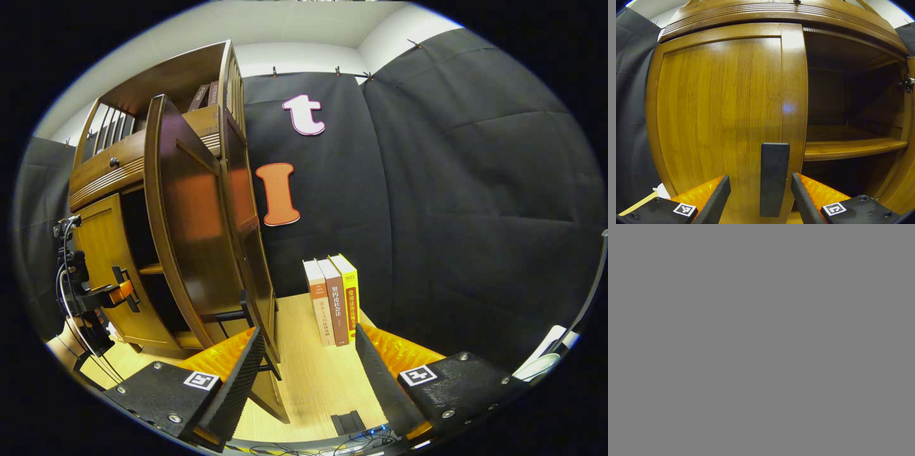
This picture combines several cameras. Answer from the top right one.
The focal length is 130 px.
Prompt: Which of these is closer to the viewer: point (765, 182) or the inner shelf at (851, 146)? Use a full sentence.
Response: Looking at point (765, 182) and the inner shelf at (851, 146), what sits nearer the lens is point (765, 182).

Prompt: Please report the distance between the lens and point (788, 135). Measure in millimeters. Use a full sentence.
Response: The camera sees point (788, 135) at a depth of 151 millimeters.

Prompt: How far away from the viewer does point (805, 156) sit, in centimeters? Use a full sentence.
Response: From where the picture was taken, point (805, 156) is about 17.3 centimeters away.

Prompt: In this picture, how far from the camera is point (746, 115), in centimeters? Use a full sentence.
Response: In camera coordinates, point (746, 115) has a depth of 15.3 centimeters.

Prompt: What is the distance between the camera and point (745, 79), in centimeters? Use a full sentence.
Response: From the viewpoint of this photo, point (745, 79) is 15.1 centimeters away.

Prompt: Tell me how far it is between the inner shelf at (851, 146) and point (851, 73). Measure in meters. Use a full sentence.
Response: distance from the inner shelf at (851, 146) to point (851, 73) is roughly 0.328 meters

